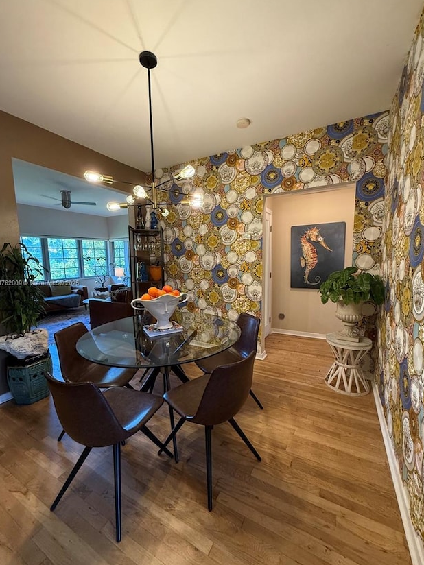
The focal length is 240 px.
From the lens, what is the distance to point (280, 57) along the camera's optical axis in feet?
5.56

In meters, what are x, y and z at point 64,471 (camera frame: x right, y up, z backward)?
(-0.97, -1.24, -1.54)

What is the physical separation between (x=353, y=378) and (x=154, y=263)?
2.97 meters

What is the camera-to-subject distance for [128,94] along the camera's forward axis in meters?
2.03

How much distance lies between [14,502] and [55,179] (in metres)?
4.49

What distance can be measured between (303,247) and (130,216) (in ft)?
9.53

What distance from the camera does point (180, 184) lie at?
142 inches

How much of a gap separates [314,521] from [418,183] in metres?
1.89

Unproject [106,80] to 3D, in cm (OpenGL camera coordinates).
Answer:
(-84, 159, -186)

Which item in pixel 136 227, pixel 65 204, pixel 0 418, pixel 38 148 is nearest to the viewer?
pixel 0 418

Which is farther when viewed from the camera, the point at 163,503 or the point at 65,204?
the point at 65,204

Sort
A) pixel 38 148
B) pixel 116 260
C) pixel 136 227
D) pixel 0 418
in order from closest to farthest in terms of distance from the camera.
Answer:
pixel 0 418 → pixel 38 148 → pixel 136 227 → pixel 116 260

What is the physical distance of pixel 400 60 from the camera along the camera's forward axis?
1737mm

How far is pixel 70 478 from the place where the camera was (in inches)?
50.1

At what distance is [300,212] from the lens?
405 cm

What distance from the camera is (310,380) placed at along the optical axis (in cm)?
264

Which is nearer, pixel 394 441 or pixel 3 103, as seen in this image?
pixel 394 441

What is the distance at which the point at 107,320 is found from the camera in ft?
11.2

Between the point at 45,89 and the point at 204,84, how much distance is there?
1.31 meters

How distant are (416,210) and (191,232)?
269cm

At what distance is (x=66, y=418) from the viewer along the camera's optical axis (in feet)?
3.89

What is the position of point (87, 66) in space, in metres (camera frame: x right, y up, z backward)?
(-0.91, 1.58, -1.72)
